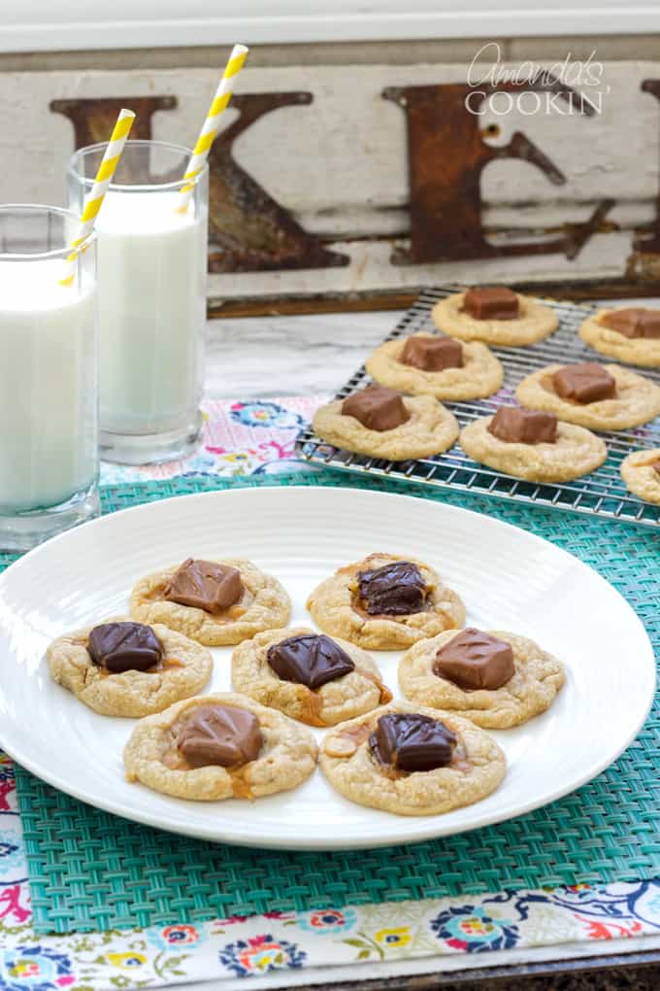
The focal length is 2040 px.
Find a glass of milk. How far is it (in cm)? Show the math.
Position in the image: (148, 301)
Edge pixels: (143, 141), (151, 461)
Size in the image = √((151 − 143)² + (461 − 141)²) = 320 px
Physical size ≈ 14.7 cm
Depth = focal length × physical size / size in the image = 2040 × 14.7 / 320 = 93.7 cm
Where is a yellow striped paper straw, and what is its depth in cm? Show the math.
Position in the image: (99, 189)
Edge pixels: (63, 285), (129, 110)
Size in the image = √((129 − 63)² + (285 − 110)²) = 187 px
Physical size ≈ 7.5 cm
Depth = focal length × physical size / size in the image = 2040 × 7.5 / 187 = 81.8 cm
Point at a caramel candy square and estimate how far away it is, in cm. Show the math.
Position in the image: (219, 736)
Edge pixels: (177, 738), (261, 735)
Size in the image = √((261 − 177)² + (738 − 735)²) = 84 px
Physical size ≈ 2.9 cm
Depth = focal length × physical size / size in the image = 2040 × 2.9 / 84 = 70.4 cm
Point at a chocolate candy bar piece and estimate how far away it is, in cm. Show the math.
Position in the image: (309, 660)
Edge pixels: (266, 656), (354, 665)
Size in the image = √((354 − 266)² + (665 − 656)²) = 88 px
Physical size ≈ 3.3 cm
Depth = focal length × physical size / size in the image = 2040 × 3.3 / 88 = 76.5 cm
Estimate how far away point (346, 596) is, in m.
0.818
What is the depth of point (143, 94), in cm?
110.3
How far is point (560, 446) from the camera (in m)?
0.953
